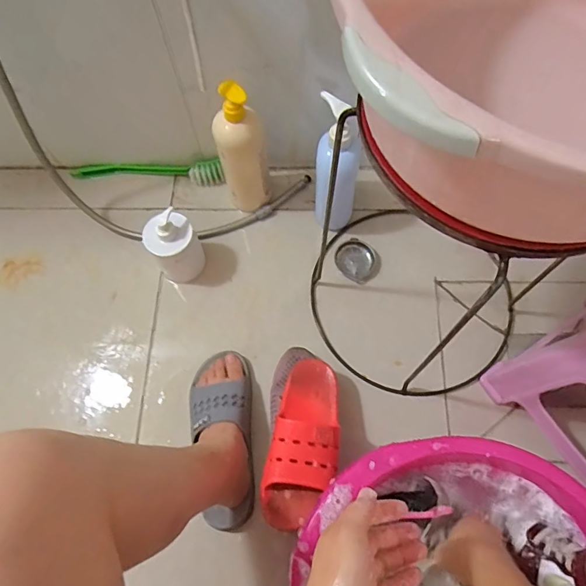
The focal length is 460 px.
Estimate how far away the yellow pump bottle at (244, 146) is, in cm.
78.8
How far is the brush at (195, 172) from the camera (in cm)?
91.8
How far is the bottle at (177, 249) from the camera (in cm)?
78.9
